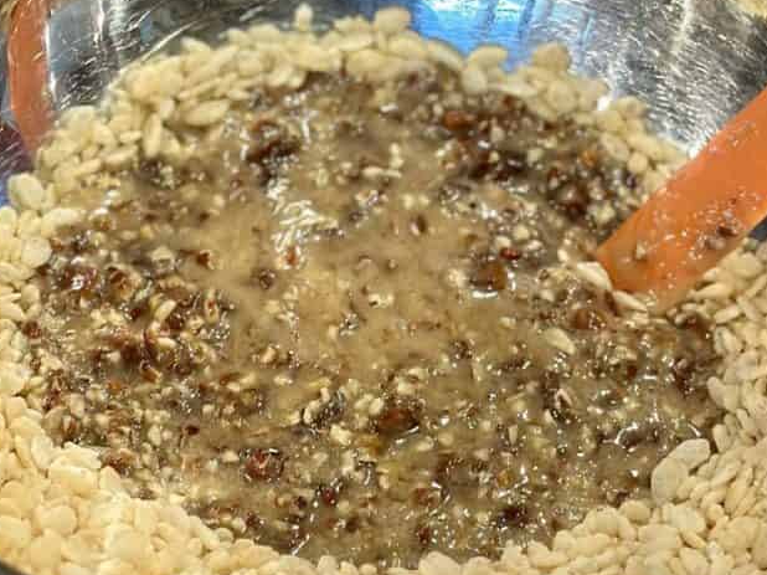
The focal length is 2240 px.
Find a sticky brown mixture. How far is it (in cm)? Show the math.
Location: (365, 327)
Edge pixels: (45, 302), (711, 353)
Span in pixels = sqrt((711 - 45)^2 + (353 - 302)^2) = 668 px
Real span: about 17.4 cm
Distance = focal length * real span / span in pixels = 2240 * 17.4 / 668 = 58.3 cm
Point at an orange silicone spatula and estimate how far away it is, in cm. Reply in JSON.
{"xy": [765, 148], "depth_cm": 58.1}
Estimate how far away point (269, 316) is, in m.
0.589
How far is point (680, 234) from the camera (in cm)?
59.6
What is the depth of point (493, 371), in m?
0.577
